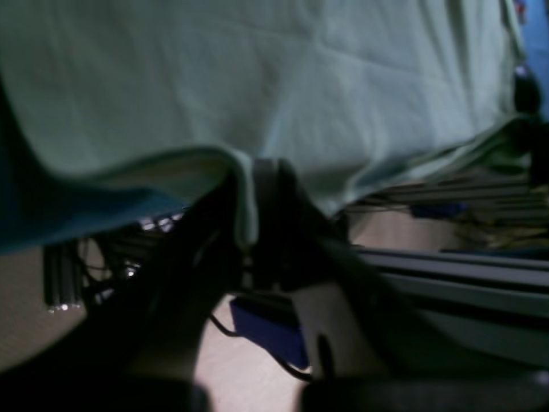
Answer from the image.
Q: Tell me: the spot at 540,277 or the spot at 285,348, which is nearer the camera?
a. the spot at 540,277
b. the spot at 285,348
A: a
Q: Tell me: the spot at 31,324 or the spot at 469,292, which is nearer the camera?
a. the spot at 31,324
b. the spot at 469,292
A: b
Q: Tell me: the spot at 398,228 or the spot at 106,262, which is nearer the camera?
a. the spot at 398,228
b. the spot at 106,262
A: b
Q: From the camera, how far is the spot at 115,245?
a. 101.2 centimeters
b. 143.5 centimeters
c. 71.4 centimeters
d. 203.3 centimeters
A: c
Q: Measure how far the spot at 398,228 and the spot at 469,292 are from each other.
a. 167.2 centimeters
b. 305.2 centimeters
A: a
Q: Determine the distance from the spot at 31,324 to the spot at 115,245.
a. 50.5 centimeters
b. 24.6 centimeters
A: b
